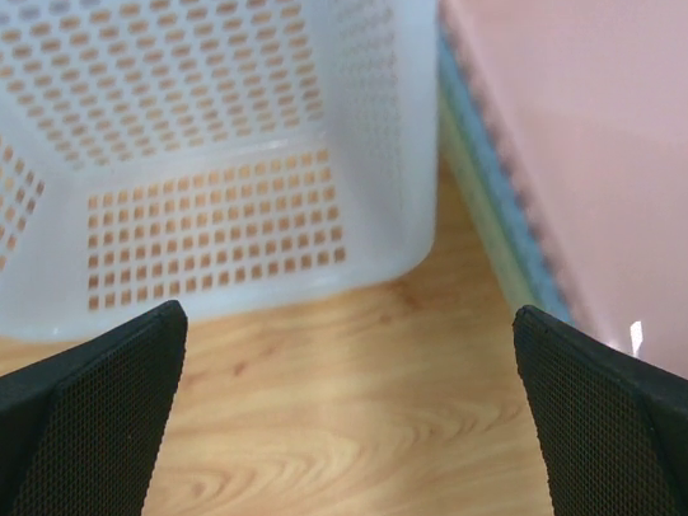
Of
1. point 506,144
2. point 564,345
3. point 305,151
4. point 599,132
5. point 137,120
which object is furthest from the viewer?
point 305,151

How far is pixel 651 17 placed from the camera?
0.283 metres

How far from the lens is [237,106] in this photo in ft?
1.079

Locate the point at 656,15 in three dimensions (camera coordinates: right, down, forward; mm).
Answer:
(165, -128, 283)

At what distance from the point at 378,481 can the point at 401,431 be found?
0.033 m

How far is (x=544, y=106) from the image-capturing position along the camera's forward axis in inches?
11.16

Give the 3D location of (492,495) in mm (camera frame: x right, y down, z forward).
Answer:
(89, 142, 330)

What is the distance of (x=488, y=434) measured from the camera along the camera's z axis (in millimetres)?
334

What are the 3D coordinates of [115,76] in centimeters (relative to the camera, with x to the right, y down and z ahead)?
(-12.5, -9.9, 29.8)

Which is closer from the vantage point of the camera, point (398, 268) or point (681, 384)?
point (681, 384)

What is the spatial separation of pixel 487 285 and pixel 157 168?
0.226 metres

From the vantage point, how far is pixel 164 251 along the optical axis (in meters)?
0.349

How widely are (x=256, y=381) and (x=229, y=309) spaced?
48 mm

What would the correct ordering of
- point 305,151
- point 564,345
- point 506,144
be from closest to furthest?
point 564,345 < point 506,144 < point 305,151

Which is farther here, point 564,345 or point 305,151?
point 305,151

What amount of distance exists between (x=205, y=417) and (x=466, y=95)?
0.248 meters

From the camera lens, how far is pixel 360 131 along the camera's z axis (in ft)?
1.002

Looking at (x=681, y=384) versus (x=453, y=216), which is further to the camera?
(x=453, y=216)

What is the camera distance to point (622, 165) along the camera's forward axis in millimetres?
280

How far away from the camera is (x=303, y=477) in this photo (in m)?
0.339

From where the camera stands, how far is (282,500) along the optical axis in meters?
0.338

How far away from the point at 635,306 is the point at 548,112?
4.30 inches

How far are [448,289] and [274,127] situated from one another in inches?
5.90
